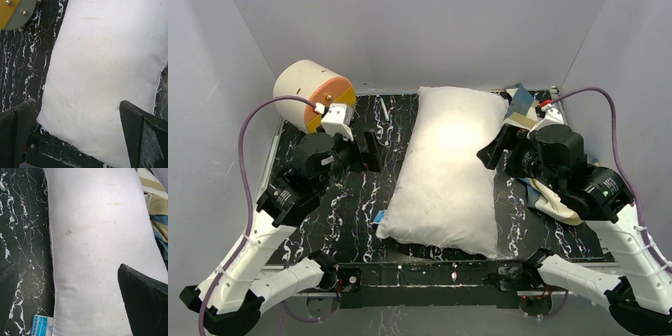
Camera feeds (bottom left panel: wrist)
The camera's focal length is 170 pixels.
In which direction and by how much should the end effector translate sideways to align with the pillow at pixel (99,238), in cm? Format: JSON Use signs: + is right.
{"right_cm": 6.2}
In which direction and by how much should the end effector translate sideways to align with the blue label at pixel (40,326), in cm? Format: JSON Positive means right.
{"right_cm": -6.9}
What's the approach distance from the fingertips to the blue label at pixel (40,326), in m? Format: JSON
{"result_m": 0.023}
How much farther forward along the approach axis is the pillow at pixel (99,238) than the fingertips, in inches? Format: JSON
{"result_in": 6.2}
